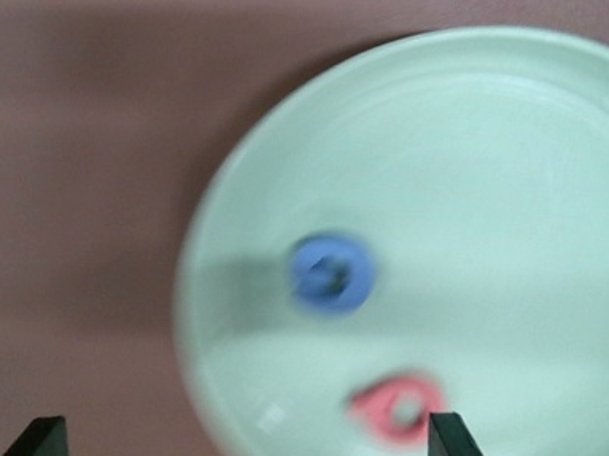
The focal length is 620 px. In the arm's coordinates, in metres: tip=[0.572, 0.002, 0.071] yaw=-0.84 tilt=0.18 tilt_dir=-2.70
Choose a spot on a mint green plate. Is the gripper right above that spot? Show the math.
Mint green plate: pixel (550, 210)
Spot straight below the gripper: (267, 302)
Gap right in the image ≈ 0.104 m
Gap up in the image ≈ 0.036 m
Image right, in the arm's axes = (cos(yaw), sin(yaw)) = (cos(-0.84), sin(-0.84)) = (0.667, -0.745)
Image up, in the arm's axes = (-sin(yaw), cos(yaw)) = (0.745, 0.667)
Move = gap right × image right + gap up × image up = 0.104 × (0.667, -0.745) + 0.036 × (0.745, 0.667) = (0.096, -0.053) m
Goal = tip + move = (0.572, 0.002) + (0.096, -0.053) = (0.668, -0.051) m
Length of the move = √(0.096² + (-0.053)²) = 0.110 m
Lined up (within 0.02 m)? 0.110 ≥ 0.02, so no
